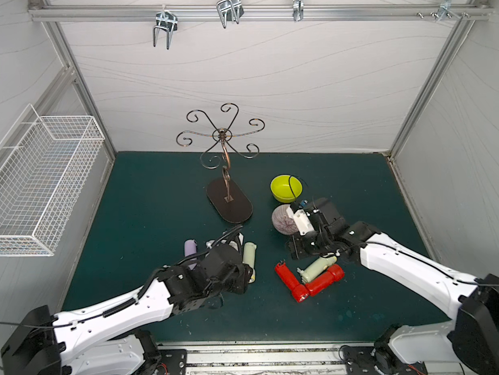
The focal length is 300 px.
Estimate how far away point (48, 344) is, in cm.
46.8
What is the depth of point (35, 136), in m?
0.76
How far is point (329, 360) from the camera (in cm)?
76.4
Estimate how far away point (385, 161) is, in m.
1.23
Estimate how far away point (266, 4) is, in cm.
82.9
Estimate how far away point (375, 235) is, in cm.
58.5
